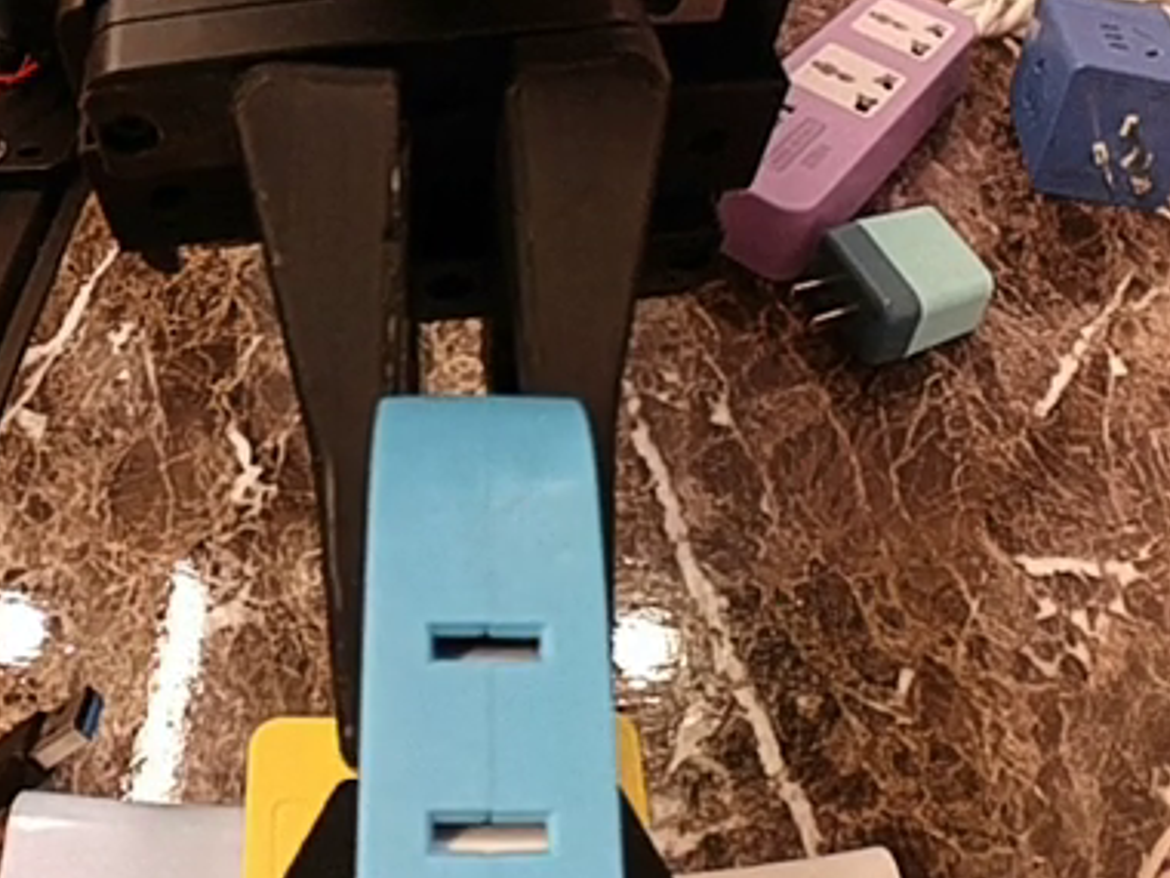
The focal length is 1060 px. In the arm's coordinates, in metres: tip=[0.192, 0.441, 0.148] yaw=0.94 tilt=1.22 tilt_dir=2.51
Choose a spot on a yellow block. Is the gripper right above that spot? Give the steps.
Yellow block: at (297, 765)
Where the gripper would land: (479, 825)
Gap right in the picture: about -0.026 m
Gap up in the picture: about 0.021 m
Picture right, in the arm's axes = (cos(yaw), sin(yaw)) = (cos(0.94), sin(0.94)) = (0.590, 0.808)
Picture up, in the arm's axes = (-sin(yaw), cos(yaw)) = (-0.808, 0.590)
Move = gap right * picture right + gap up * picture up = -0.026 * (0.590, 0.808) + 0.021 * (-0.808, 0.590) = (-0.032, -0.009) m
Target = tip + move = (0.192, 0.441) + (-0.032, -0.009) = (0.160, 0.432) m
Distance to move = sqrt((-0.032)^2 + (-0.009)^2) = 0.033 m
Lined up (within 0.02 m)? 0.033 >= 0.02, so no
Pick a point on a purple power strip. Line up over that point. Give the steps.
Purple power strip: at (879, 78)
Where the gripper would land: (479, 825)
Gap right in the picture: about 0.146 m
Gap up in the picture: about 0.277 m
Picture right, in the arm's axes = (cos(yaw), sin(yaw)) = (cos(0.94), sin(0.94)) = (0.590, 0.808)
Picture up, in the arm's axes = (-sin(yaw), cos(yaw)) = (-0.808, 0.590)
Move = gap right * picture right + gap up * picture up = 0.146 * (0.590, 0.808) + 0.277 * (-0.808, 0.590) = (-0.138, 0.281) m
Target = tip + move = (0.192, 0.441) + (-0.138, 0.281) = (0.054, 0.722) m
Distance to move = sqrt((-0.138)^2 + 0.281^2) = 0.313 m
Lined up before moving (within 0.02 m)? 0.313 >= 0.02, so no
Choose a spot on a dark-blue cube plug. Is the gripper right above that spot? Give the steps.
Dark-blue cube plug: at (1109, 93)
Where the gripper would land: (479, 825)
Gap right in the picture: about 0.222 m
Gap up in the picture: about 0.245 m
Picture right, in the arm's axes = (cos(yaw), sin(yaw)) = (cos(0.94), sin(0.94)) = (0.590, 0.808)
Picture up, in the arm's axes = (-sin(yaw), cos(yaw)) = (-0.808, 0.590)
Move = gap right * picture right + gap up * picture up = 0.222 * (0.590, 0.808) + 0.245 * (-0.808, 0.590) = (-0.067, 0.324) m
Target = tip + move = (0.192, 0.441) + (-0.067, 0.324) = (0.125, 0.765) m
Distance to move = sqrt((-0.067)^2 + 0.324^2) = 0.331 m
Lined up (within 0.02 m)? 0.331 >= 0.02, so no
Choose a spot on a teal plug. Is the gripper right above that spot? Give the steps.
Teal plug: at (897, 278)
Where the gripper would land: (479, 825)
Gap right in the picture: about 0.123 m
Gap up in the picture: about 0.180 m
Picture right, in the arm's axes = (cos(yaw), sin(yaw)) = (cos(0.94), sin(0.94)) = (0.590, 0.808)
Picture up, in the arm's axes = (-sin(yaw), cos(yaw)) = (-0.808, 0.590)
Move = gap right * picture right + gap up * picture up = 0.123 * (0.590, 0.808) + 0.180 * (-0.808, 0.590) = (-0.073, 0.206) m
Target = tip + move = (0.192, 0.441) + (-0.073, 0.206) = (0.119, 0.647) m
Distance to move = sqrt((-0.073)^2 + 0.206^2) = 0.219 m
Lined up (within 0.02 m)? 0.219 >= 0.02, so no
